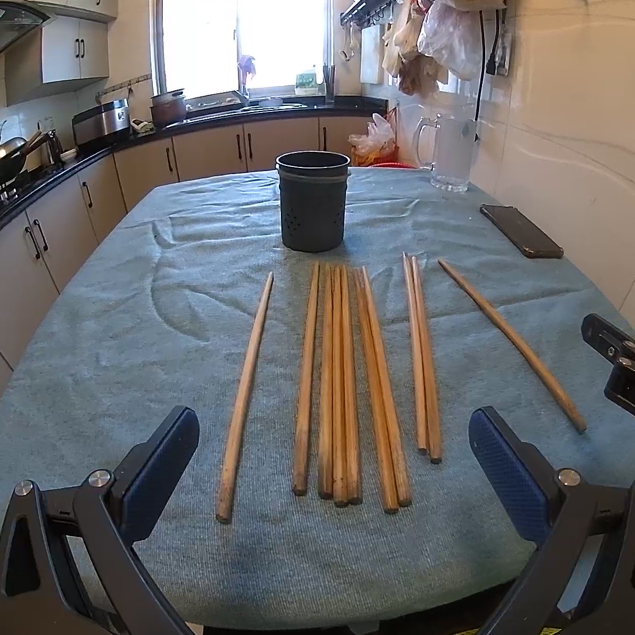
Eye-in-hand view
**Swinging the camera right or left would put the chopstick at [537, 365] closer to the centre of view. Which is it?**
right

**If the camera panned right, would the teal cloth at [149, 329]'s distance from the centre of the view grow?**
yes

